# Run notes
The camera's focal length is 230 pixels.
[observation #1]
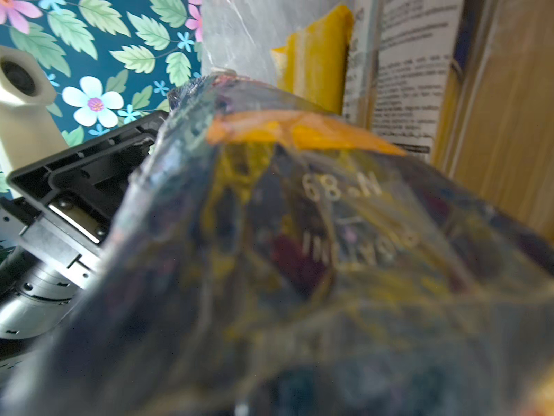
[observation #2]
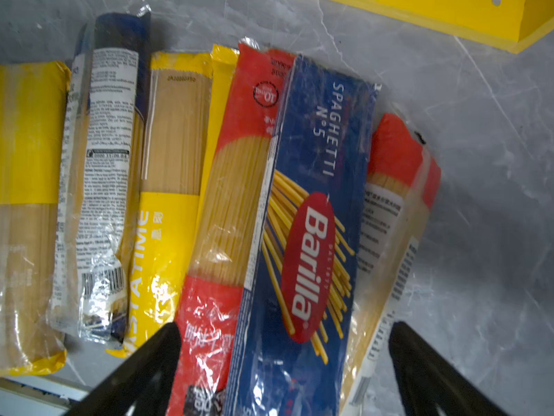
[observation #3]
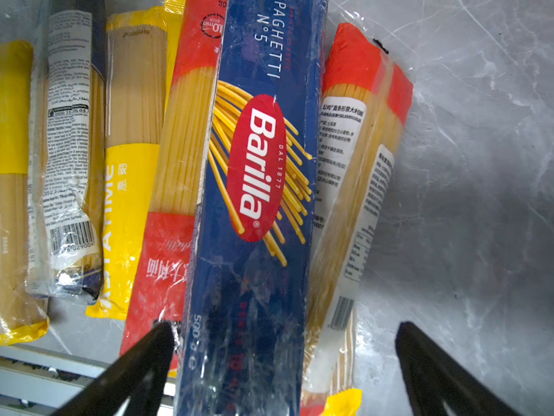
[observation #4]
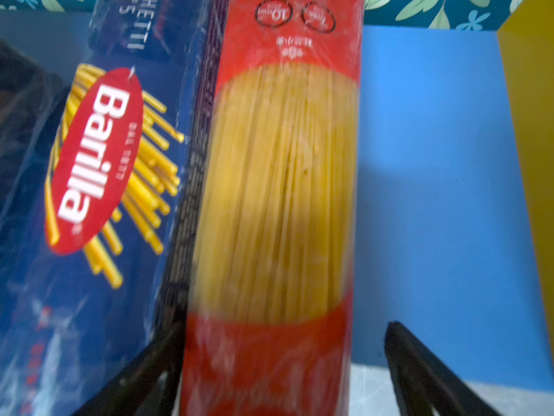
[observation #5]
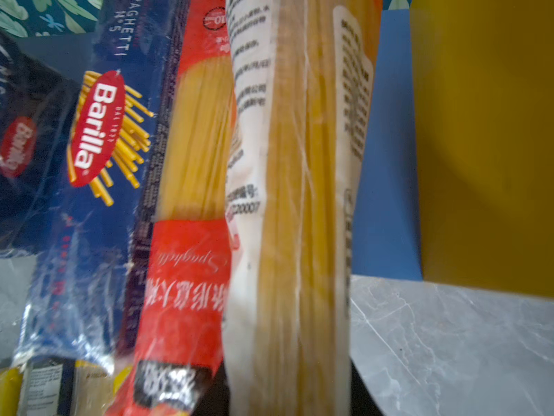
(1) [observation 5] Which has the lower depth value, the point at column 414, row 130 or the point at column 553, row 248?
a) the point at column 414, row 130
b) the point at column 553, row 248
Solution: b) the point at column 553, row 248
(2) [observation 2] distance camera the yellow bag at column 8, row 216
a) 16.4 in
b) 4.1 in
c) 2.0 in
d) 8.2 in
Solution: d) 8.2 in
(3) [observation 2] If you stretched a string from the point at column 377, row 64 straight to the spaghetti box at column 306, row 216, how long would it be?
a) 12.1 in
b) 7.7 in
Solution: b) 7.7 in
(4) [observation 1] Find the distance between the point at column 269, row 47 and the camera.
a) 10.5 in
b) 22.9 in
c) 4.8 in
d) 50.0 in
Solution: a) 10.5 in
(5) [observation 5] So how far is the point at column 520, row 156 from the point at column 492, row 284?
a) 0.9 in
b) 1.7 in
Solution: b) 1.7 in
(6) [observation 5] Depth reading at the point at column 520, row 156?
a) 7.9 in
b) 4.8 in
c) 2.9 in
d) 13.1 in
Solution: c) 2.9 in
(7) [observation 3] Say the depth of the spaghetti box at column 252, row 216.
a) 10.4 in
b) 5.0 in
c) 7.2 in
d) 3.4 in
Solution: b) 5.0 in
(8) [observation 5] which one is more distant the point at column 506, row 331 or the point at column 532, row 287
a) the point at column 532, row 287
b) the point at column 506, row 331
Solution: b) the point at column 506, row 331
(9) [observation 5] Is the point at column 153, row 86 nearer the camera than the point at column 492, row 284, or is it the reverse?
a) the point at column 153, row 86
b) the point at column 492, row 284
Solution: b) the point at column 492, row 284
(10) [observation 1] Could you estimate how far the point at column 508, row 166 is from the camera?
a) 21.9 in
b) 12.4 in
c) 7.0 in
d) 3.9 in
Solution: d) 3.9 in
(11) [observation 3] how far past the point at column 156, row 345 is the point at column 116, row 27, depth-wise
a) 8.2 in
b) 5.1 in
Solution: b) 5.1 in
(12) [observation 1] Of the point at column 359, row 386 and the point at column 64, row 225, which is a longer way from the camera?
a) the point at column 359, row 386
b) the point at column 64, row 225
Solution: b) the point at column 64, row 225
